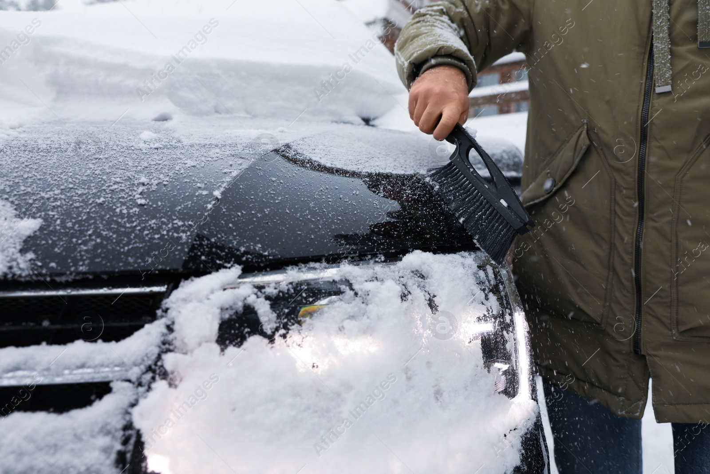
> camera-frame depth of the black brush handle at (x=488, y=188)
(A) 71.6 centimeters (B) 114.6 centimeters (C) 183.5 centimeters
(A)
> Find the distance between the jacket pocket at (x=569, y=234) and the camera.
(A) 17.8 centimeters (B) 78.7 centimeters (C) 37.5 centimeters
(B)
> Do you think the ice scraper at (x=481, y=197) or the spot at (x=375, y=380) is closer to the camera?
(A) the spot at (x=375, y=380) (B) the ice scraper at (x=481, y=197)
(A)
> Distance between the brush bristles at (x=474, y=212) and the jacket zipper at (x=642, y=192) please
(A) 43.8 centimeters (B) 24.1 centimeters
(B)
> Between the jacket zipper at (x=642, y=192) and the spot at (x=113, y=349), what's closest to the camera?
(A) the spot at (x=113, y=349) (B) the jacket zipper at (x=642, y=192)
(A)
